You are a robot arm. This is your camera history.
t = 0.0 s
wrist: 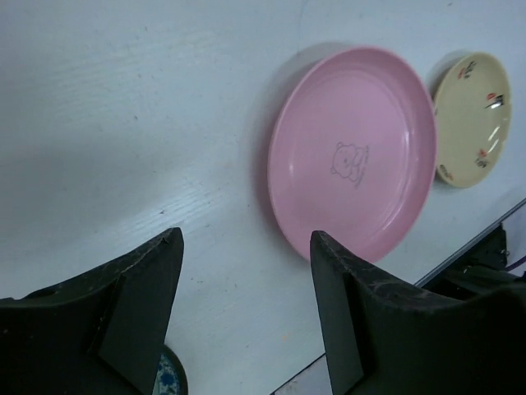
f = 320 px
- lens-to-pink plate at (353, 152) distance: 31.6 cm
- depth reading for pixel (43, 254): 21.0 cm
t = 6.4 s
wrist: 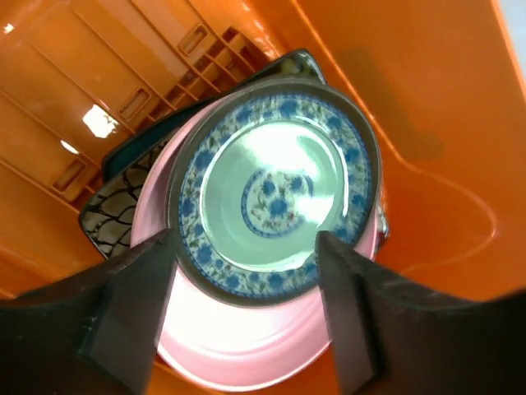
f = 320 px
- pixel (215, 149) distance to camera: 17.8 cm
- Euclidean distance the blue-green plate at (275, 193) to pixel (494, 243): 20.2 cm
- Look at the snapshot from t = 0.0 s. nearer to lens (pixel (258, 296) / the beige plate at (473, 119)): pixel (258, 296)
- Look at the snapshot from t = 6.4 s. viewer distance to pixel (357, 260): 10.3 cm
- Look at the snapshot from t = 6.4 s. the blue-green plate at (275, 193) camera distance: 20.6 cm
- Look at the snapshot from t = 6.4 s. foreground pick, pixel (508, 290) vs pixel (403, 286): pixel (403, 286)
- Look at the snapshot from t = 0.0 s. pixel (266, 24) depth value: 25.3 cm
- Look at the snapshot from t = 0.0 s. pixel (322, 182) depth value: 30.5 cm
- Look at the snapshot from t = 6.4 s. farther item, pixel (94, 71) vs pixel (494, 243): pixel (494, 243)
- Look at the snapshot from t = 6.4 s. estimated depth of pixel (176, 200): 17.1 cm
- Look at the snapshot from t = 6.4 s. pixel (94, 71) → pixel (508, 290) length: 34.2 cm
